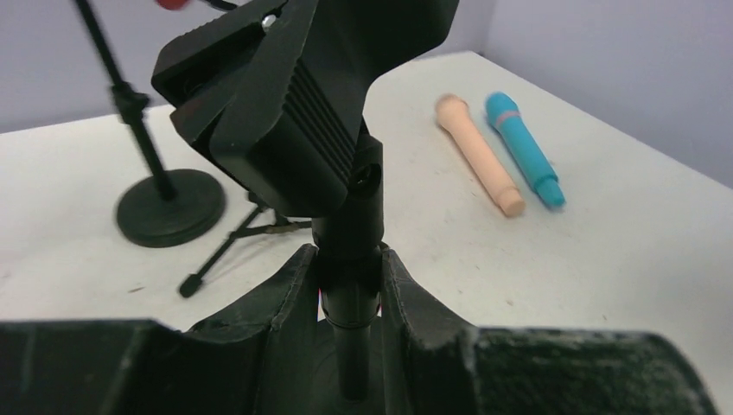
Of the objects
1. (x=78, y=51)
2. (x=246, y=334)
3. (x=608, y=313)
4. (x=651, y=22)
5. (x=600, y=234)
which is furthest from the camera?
(x=651, y=22)

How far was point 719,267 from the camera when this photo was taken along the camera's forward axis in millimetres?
394

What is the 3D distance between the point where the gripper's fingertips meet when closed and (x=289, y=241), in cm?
25.5

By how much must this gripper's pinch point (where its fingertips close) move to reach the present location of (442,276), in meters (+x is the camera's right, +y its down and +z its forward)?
(0.082, 0.046, 0.220)

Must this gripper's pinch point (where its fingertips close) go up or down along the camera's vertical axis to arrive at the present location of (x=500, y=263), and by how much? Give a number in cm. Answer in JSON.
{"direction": "down", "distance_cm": 3.6}

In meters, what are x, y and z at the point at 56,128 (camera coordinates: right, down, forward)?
(-0.434, -0.118, 0.521)

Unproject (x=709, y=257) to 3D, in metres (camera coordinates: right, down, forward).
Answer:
(0.378, 0.049, 0.405)

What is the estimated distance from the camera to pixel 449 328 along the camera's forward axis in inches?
2.80

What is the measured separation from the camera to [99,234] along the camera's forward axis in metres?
0.386

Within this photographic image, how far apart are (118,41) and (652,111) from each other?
817mm

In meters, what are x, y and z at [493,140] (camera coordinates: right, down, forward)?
(0.190, -0.106, 0.552)

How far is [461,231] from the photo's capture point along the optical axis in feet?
1.366

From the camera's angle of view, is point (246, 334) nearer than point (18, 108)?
Yes

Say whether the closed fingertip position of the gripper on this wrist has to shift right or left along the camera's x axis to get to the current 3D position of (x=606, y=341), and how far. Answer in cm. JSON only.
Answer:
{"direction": "right", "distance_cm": 2.7}

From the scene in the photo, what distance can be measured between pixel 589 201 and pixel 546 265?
0.451 ft

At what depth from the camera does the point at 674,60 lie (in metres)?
0.550

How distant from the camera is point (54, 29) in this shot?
0.483 m

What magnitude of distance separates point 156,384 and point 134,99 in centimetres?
34.5

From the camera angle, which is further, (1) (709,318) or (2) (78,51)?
(2) (78,51)

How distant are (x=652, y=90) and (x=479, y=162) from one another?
0.355m

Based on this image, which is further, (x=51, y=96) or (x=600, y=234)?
(x=51, y=96)

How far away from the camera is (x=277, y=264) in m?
0.371

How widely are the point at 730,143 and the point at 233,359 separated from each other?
0.725m

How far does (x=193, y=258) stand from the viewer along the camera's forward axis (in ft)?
1.216

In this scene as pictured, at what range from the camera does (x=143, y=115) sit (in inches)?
12.90

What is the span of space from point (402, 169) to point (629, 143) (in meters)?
0.370

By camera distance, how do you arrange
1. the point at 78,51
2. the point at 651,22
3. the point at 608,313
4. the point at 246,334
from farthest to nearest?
the point at 651,22
the point at 78,51
the point at 608,313
the point at 246,334
